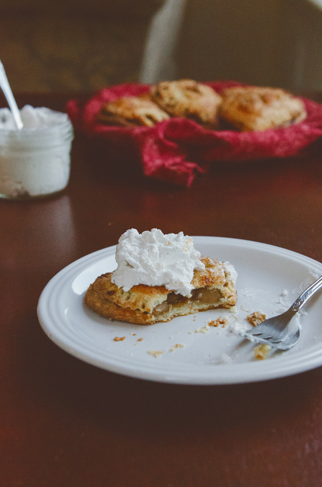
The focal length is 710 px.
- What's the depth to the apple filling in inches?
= 18.9
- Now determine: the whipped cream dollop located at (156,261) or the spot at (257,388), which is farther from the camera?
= whipped cream dollop located at (156,261)
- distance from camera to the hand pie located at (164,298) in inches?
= 18.5
